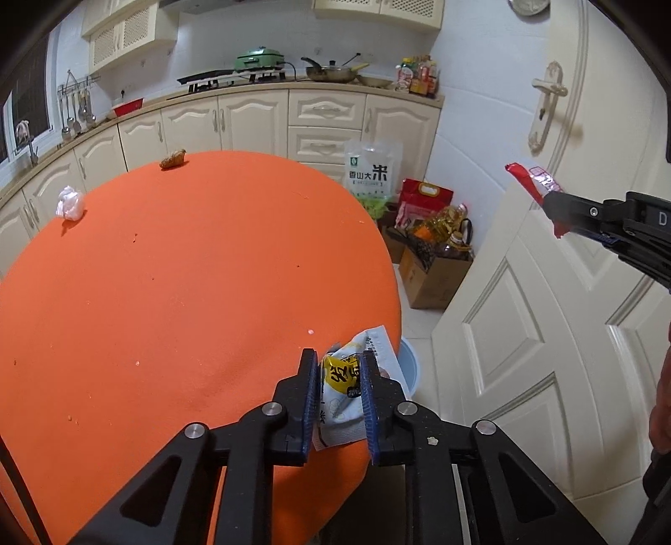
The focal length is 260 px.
checking depth order, pixel (435, 399) or pixel (336, 166) nearer the camera?
Answer: pixel (435, 399)
How far is it from pixel (561, 305) over to pixel (336, 166) in mm?
Answer: 1388
How far are pixel (399, 148) and pixel (440, 136) from each other in mm?
Answer: 246
Please estimate how far pixel (435, 399) lies from pixel (140, 133). (in mm)
Answer: 2151
What's nearer the camera in this picture, pixel (561, 305) or pixel (399, 148)?
Answer: pixel (561, 305)
